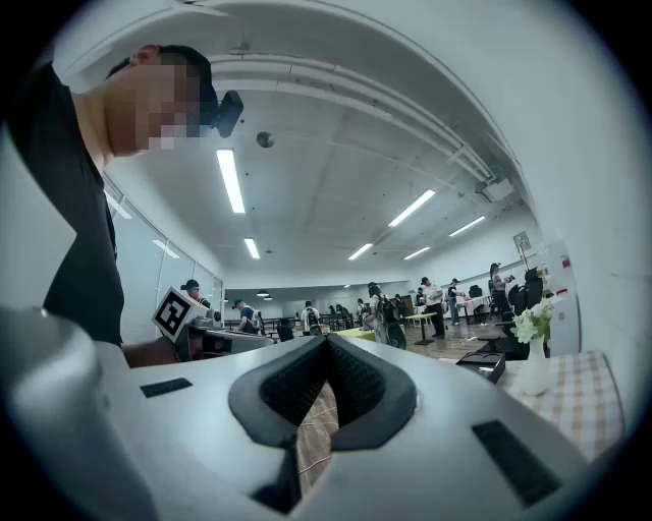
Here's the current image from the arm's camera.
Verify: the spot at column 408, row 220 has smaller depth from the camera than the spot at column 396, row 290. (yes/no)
yes

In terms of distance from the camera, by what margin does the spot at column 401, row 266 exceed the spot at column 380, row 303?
12.6 feet

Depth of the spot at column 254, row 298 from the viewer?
18.2 feet

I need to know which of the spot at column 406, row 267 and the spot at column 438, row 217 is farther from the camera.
the spot at column 406, row 267

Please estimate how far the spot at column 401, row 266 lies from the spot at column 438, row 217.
9.1 feet

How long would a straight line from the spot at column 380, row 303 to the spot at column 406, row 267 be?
15.3 feet

